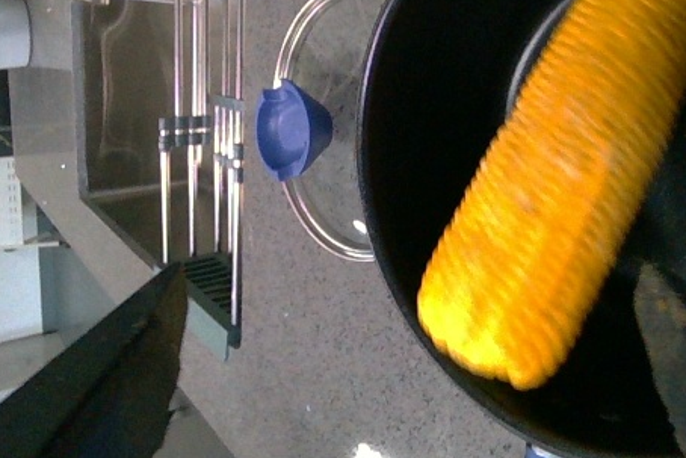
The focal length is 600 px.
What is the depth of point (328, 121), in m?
0.356
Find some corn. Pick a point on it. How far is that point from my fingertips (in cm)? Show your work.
Where the fingertips would meet: at (397, 277), depth ~ 10.0 cm
Corn: at (522, 262), depth ~ 18.1 cm
Forward = object depth - fingertip depth = 18.1 - 10.0 = 8.1 cm
Right of the fingertips ~ 4.4 cm
Down from the fingertips ~ 1.4 cm
Total distance = sqrt(forward**2 + right**2 + down**2) = sqrt(8.1**2 + 4.4**2 + 1.4**2) = 9.3 cm
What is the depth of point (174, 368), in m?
0.093
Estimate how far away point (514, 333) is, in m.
0.180
